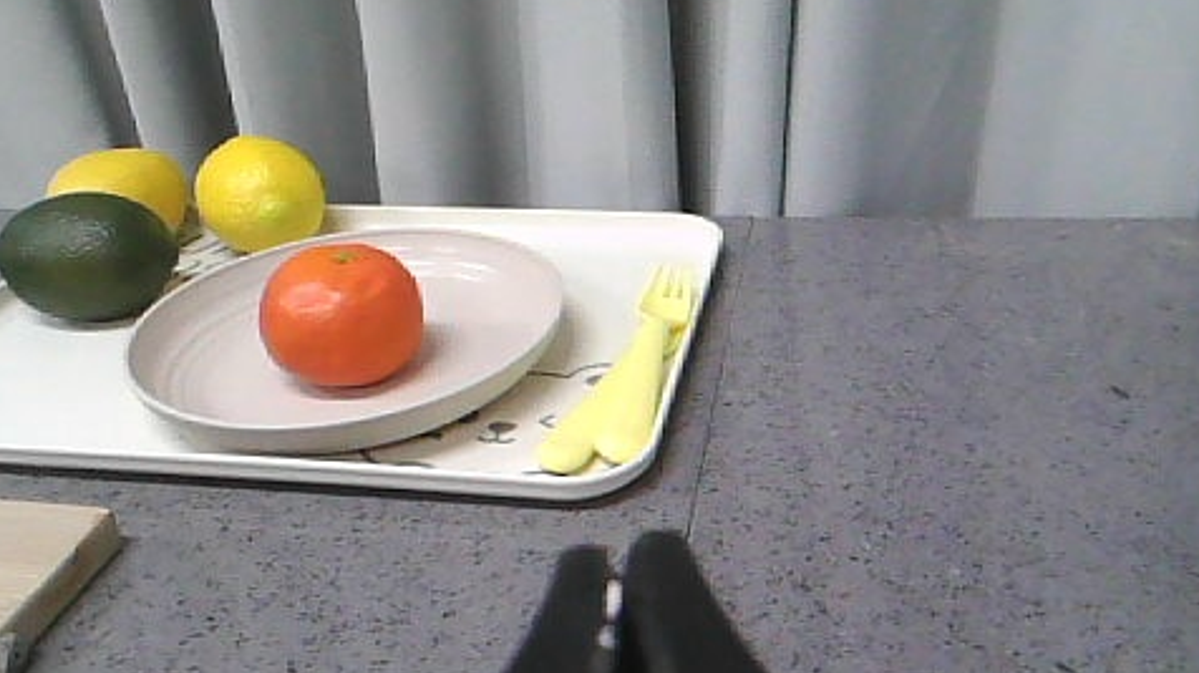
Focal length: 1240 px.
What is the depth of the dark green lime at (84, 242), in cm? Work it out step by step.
Actual span ≈ 6.4 cm
Opposite edges: (84, 192), (84, 321)
Span in pixels = 321 - 192 = 129 px
Depth = focal length × actual span / span in pixels = 1240 × 6.4 / 129 = 61.5 cm
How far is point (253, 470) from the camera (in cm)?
49.2
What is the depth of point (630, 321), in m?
0.602
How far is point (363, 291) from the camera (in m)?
0.530
